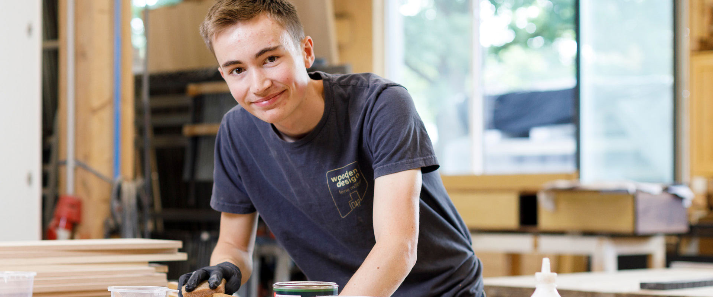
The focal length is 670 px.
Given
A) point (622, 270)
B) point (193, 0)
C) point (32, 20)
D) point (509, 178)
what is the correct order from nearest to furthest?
1. point (32, 20)
2. point (509, 178)
3. point (622, 270)
4. point (193, 0)

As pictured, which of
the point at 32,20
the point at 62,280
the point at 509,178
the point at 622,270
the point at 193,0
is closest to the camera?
the point at 62,280

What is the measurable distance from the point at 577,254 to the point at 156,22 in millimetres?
3744

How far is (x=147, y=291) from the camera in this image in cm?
104

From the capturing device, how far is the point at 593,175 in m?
5.85

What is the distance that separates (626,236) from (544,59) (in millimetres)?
3043

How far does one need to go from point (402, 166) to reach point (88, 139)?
239 cm

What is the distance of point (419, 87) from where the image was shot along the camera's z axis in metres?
6.64

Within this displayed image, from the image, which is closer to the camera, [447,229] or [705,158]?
[447,229]

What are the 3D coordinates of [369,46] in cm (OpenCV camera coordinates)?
(12, -96, 625)

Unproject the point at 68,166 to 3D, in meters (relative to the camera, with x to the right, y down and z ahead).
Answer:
(-1.39, 0.09, 3.22)

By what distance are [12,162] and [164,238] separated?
1910 millimetres

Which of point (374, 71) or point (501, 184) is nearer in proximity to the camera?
point (501, 184)

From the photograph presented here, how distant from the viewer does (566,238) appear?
11.5 feet

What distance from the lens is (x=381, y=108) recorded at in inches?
52.8

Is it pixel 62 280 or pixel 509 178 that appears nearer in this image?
pixel 62 280

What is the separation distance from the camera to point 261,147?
1.51 metres

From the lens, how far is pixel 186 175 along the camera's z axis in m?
4.66

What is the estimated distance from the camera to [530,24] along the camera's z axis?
20.5ft

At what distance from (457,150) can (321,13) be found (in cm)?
223

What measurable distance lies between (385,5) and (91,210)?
4.03 metres

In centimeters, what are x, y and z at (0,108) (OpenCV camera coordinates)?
(-142, -16, 267)

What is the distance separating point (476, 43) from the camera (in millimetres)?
6328
